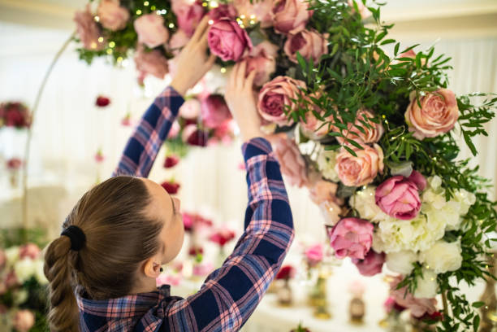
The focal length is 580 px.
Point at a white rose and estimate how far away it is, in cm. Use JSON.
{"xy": [442, 257], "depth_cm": 126.1}
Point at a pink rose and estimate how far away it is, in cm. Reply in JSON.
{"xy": [432, 114], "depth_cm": 119.0}
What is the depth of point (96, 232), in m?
1.19
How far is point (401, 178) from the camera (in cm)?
123.7
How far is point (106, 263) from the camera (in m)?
1.19
